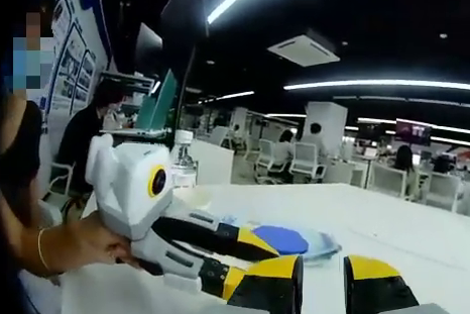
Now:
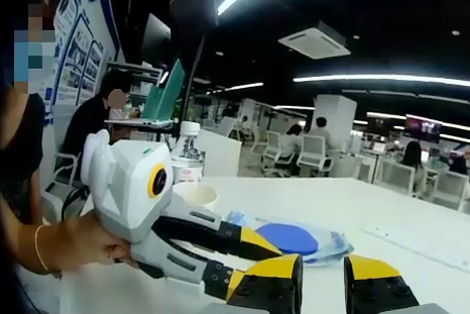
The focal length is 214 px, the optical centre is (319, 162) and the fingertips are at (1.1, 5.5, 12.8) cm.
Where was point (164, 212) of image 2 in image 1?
[164, 213]
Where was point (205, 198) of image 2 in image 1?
[201, 201]
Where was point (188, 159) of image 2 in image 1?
[182, 166]
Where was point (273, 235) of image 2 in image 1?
[267, 237]
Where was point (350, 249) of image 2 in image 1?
[339, 249]
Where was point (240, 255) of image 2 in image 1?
[238, 256]
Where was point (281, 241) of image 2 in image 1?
[275, 242]
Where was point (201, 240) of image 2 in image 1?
[199, 241]
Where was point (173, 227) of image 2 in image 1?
[173, 228]
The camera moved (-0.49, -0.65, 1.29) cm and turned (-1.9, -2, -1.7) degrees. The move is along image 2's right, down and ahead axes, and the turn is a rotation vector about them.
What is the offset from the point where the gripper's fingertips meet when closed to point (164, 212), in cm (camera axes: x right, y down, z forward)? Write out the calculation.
In image 1: (164, 213)
Lens distortion: large, but it has little effect on this depth
Without the rotation = (164, 213) rotated by (1.9, 2, 1.7) degrees = (175, 200)
Parallax in y = 200 - 212 = -12 px
Pixels from centre = 200 - 162 = 38 px
Depth = (focal length * move down - pixels from centre * move ahead) / parallax = (214 * (-0.65) - 38 * 1.29) / (-12) = (-139.1 - 49.02) / (-12) = -188.12 / (-12) = 15.7 cm
Right of the camera: about -14.4 cm
Down from the camera: about 4.7 cm
Offset = (right, down, depth) - fingertips = (-14.4, 4.7, 15.7) - (1.1, 5.5, 12.8) = (-15.5, -0.8, 2.9) cm
Between the fingers? no
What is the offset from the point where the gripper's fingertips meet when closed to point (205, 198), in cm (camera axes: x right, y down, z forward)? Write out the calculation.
In image 1: (201, 201)
Lens distortion: too large to triangulate
Depth: about 27.6 cm
Right of the camera: about -16.6 cm
Down from the camera: about 5.3 cm
Offset = (right, down, depth) - fingertips = (-16.6, 5.3, 27.6) - (1.1, 5.5, 12.8) = (-17.7, -0.2, 14.8) cm
Between the fingers? no
